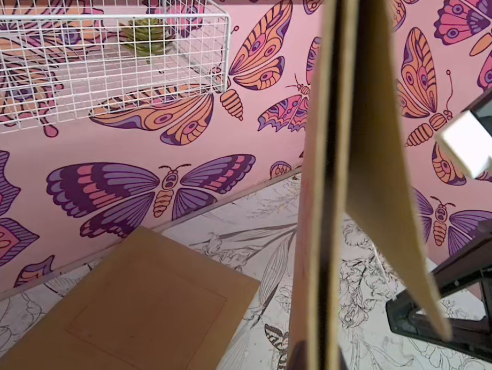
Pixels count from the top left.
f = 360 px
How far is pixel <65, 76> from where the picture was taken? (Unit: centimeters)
49.6 cm
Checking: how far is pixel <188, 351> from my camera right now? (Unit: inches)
21.1 in
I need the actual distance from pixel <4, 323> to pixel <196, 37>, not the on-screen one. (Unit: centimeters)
44.4 cm
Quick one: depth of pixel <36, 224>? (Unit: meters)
0.580 m
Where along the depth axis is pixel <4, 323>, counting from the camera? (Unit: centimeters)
55.5 cm
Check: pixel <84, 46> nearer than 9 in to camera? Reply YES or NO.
NO
